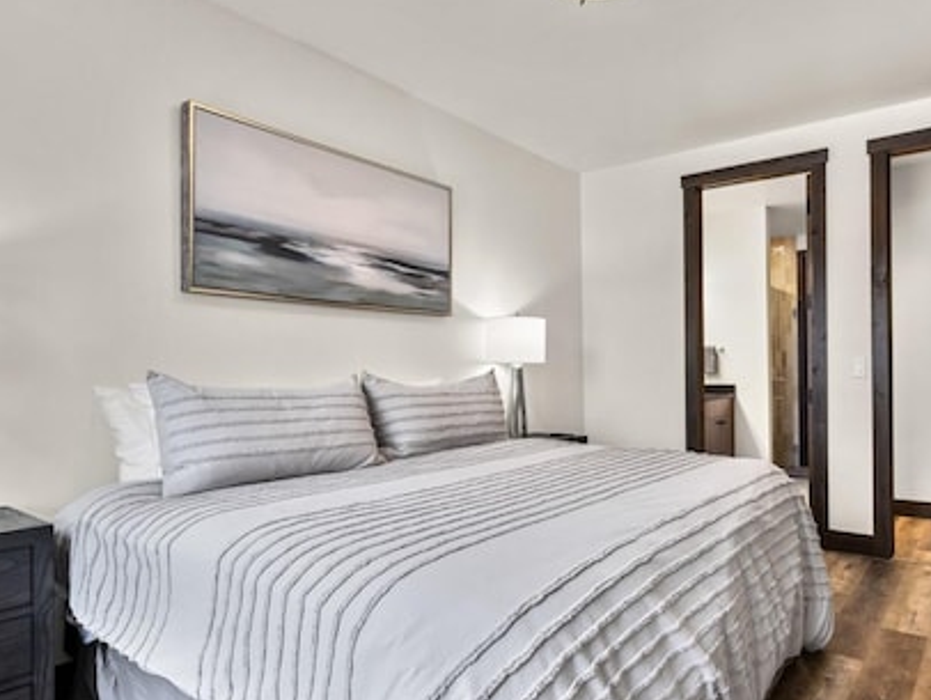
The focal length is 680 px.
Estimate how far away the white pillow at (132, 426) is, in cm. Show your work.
Endpoints: (119, 385), (146, 482)
Physical span ≈ 32.3 cm
Span in the image = √((146 - 119)² + (482 - 385)²) = 101 px
Depth = focal length × physical span / span in the image = 680 × 32.3 / 101 = 217.5 cm
